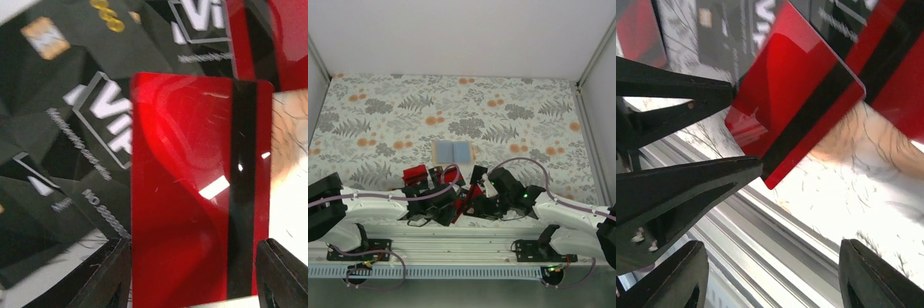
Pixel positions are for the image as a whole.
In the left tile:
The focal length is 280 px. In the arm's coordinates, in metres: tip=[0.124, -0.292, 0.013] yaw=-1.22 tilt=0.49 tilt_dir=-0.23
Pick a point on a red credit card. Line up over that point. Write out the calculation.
Red credit card: pixel (198, 180)
Spot straight below the gripper: (189, 246)
Error right in the image ≈ 0.004 m
Error up in the image ≈ 0.025 m
Image right, in the arm's axes = (cos(yaw), sin(yaw)) = (cos(-1.22), sin(-1.22)) = (0.344, -0.939)
Image up, in the arm's axes = (-sin(yaw), cos(yaw)) = (0.939, 0.344)
Move = error right × image right + error up × image up = 0.004 × (0.344, -0.939) + 0.025 × (0.939, 0.344) = (0.025, 0.005) m
Target = tip + move = (0.124, -0.292) + (0.025, 0.005) = (0.149, -0.287) m
Length of the move = √(0.025² + 0.005²) = 0.025 m
Lined up before the move (within 0.02 m)? 0.025 ≥ 0.02, so no
